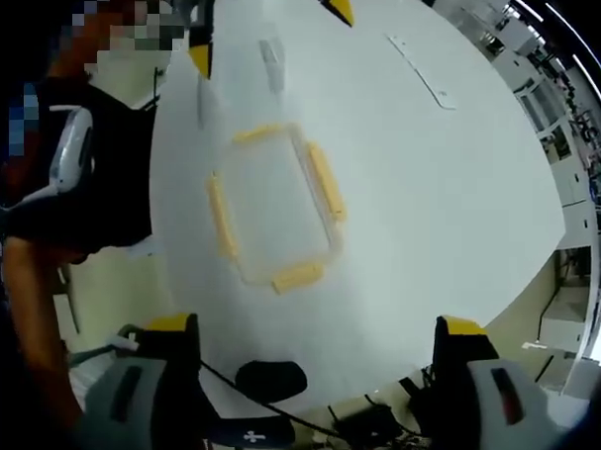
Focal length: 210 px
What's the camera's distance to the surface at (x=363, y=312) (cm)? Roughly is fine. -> About 25 cm from the camera.
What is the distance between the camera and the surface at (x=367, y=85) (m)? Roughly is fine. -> The depth is 0.31 m.
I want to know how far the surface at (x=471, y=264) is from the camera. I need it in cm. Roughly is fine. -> Maybe 26 cm.
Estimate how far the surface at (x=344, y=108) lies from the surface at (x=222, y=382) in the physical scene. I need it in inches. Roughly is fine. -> 18 in
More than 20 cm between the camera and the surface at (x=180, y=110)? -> Yep.
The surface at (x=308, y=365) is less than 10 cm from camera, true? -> Nope.
